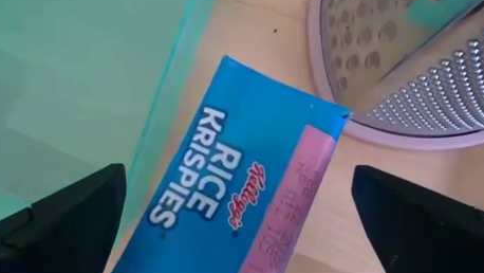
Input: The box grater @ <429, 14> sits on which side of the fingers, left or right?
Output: right
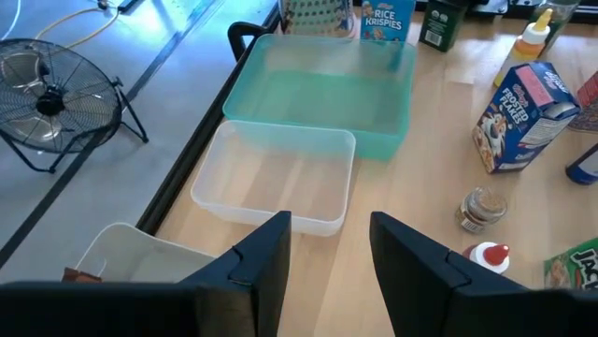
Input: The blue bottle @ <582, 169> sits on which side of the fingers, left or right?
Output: right
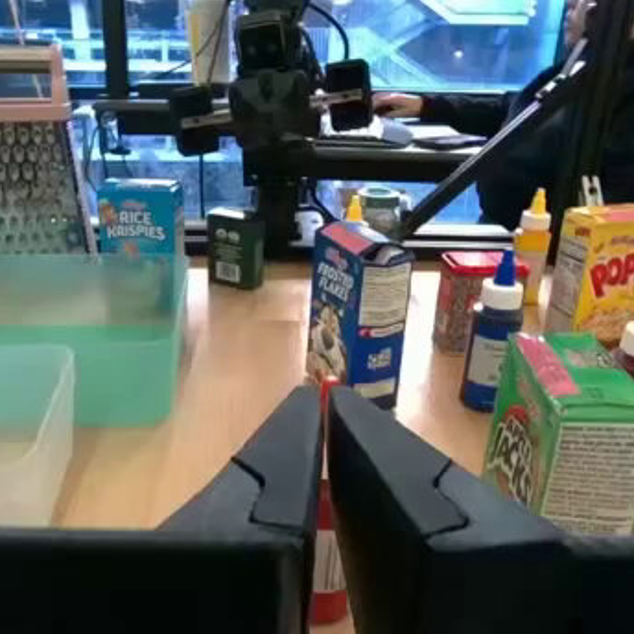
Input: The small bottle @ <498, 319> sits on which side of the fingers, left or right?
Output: right
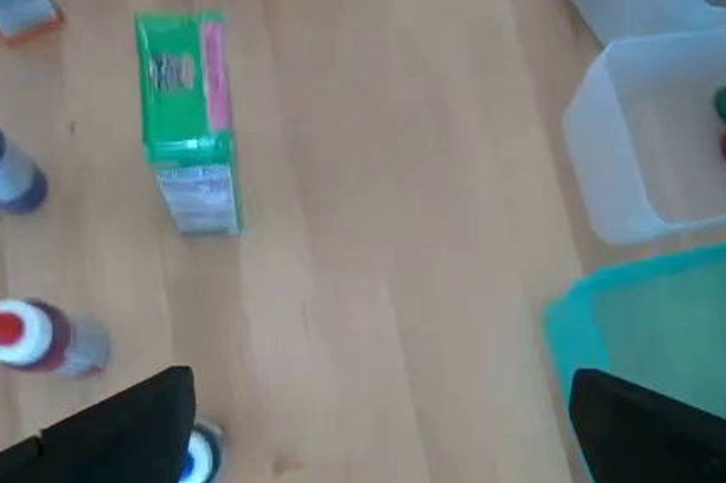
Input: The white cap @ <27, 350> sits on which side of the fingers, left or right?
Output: left
